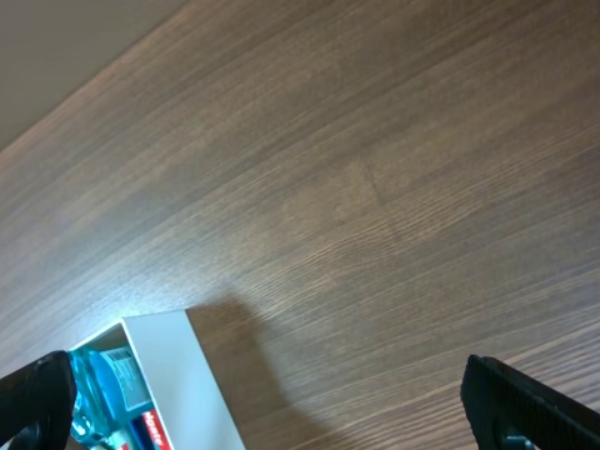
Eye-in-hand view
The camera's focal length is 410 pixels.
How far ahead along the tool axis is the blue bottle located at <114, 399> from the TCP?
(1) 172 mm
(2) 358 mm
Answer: (1)
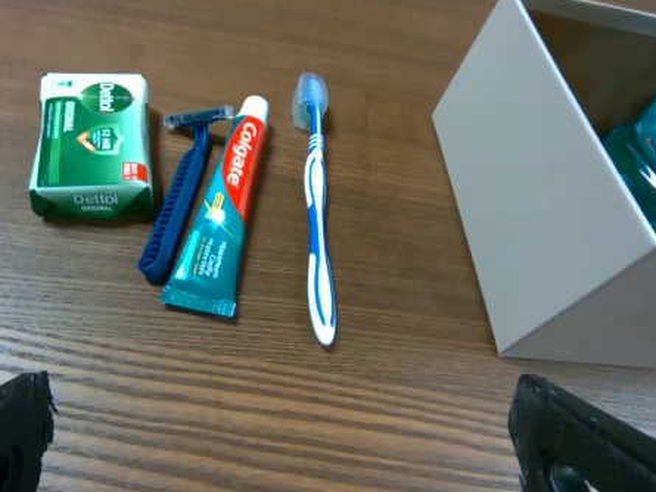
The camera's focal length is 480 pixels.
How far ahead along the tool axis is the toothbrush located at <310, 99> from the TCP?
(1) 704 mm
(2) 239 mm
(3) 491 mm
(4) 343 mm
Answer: (2)
